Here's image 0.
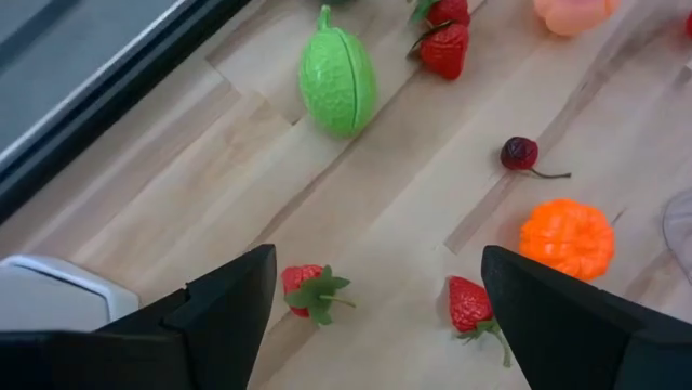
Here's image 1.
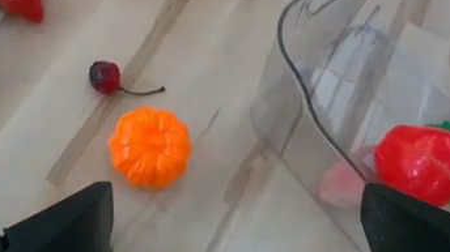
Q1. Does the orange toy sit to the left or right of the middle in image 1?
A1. left

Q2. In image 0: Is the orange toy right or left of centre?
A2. right

